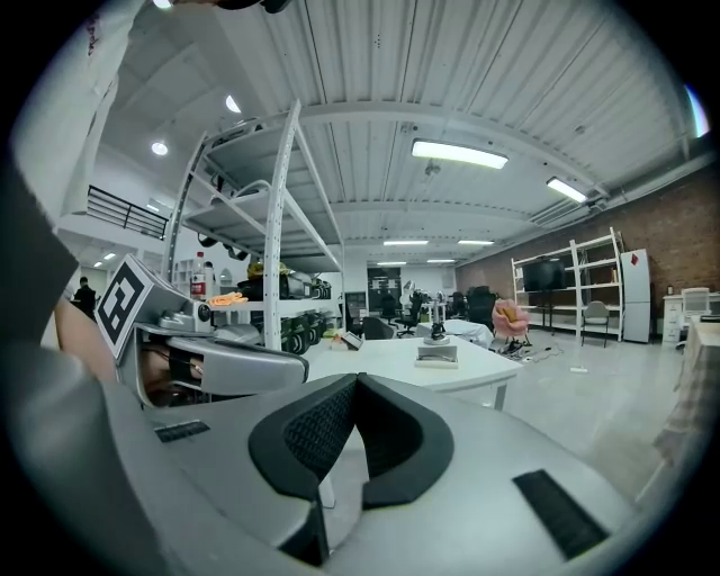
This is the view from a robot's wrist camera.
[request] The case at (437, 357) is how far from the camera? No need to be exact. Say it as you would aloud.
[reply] Sixty-two centimetres
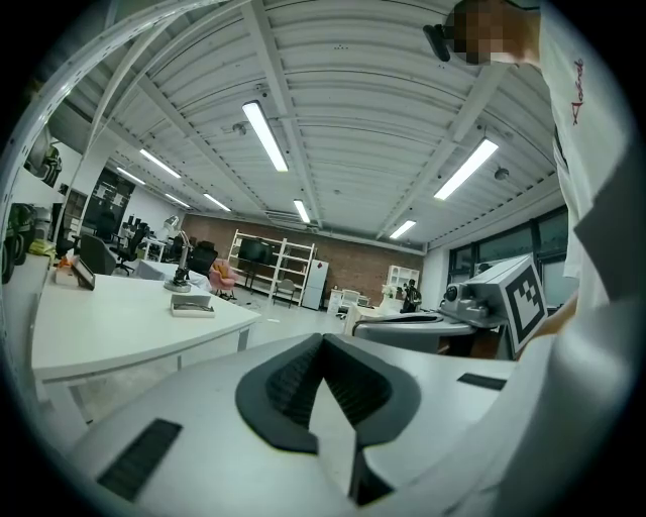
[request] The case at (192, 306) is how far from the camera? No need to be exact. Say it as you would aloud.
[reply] Forty-eight centimetres
